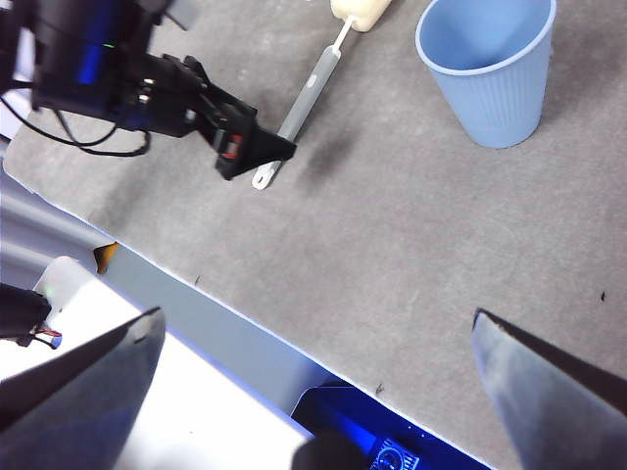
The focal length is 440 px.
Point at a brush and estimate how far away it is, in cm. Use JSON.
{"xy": [309, 98], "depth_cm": 46.3}
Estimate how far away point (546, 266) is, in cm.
30.6
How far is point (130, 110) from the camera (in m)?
0.31
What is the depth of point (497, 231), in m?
0.33
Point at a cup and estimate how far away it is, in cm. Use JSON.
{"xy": [490, 69], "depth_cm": 25.9}
